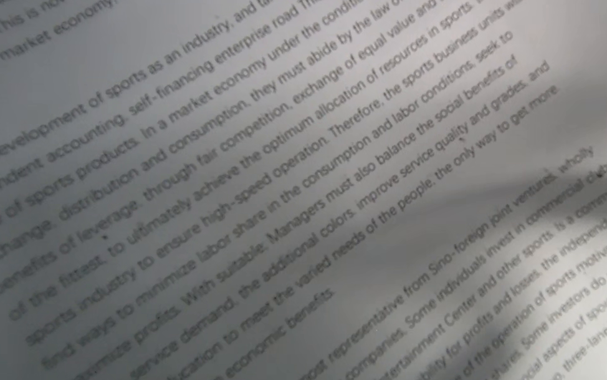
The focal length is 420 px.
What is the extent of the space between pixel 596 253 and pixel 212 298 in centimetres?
10.9

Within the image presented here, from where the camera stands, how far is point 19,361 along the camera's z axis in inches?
4.37

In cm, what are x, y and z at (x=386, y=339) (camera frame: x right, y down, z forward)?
(2.3, 3.7, 11.0)

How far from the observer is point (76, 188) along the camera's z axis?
0.381 feet

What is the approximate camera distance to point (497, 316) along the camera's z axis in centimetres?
11.1

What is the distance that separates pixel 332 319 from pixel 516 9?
10.5 cm

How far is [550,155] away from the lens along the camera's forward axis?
0.380 feet

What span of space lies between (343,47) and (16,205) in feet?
0.283

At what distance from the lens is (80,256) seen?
11.4 centimetres

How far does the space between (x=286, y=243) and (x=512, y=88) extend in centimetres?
8.0

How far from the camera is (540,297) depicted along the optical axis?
0.364 feet

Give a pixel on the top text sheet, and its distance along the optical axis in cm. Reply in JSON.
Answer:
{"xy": [262, 97], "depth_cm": 11.9}

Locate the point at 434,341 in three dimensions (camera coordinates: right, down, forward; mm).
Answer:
(36, 39, 110)

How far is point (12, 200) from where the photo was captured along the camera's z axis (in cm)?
11.6

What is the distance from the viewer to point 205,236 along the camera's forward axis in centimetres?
11.5
